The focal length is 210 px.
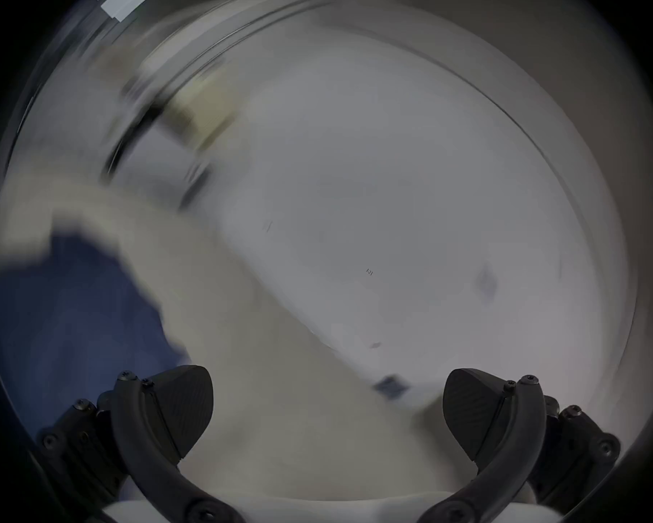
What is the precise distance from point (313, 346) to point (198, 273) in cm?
61.4

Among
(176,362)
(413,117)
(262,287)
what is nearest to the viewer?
(176,362)

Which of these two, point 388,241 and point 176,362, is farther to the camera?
point 388,241

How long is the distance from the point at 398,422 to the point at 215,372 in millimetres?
1083

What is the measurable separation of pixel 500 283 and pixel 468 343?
0.487m

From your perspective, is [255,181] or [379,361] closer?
[379,361]

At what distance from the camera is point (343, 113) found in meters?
1.236

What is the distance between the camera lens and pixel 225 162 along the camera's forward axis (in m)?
1.271

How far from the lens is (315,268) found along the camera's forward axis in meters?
1.181

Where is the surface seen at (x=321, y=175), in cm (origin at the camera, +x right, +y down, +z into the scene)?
(-3.4, -53.7, 121.5)

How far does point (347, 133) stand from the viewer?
122.3 cm

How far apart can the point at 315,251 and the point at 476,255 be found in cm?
106.2

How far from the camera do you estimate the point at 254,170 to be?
124.9 cm

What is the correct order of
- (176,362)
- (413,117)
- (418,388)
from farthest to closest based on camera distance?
1. (413,117)
2. (418,388)
3. (176,362)

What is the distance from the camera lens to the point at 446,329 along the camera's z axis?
3.694 ft

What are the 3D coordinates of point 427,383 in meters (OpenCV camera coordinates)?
(0.673, 0.814, 1.111)

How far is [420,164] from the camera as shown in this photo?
118.2 cm

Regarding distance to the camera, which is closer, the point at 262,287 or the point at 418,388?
the point at 262,287

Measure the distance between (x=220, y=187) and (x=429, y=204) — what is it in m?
1.396

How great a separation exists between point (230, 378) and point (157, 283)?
0.902 feet

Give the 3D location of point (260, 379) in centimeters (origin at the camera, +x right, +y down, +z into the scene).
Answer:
(-16.3, 28.7, 43.5)

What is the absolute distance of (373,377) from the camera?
113.0cm

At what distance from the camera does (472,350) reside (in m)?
1.105
